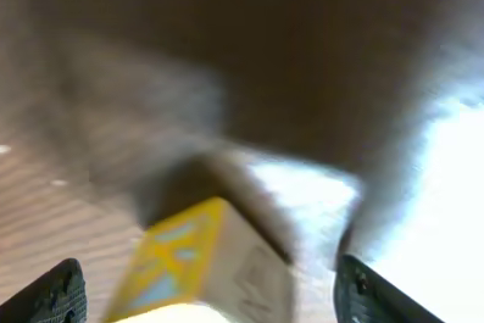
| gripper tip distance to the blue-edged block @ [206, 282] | 0.021 m |
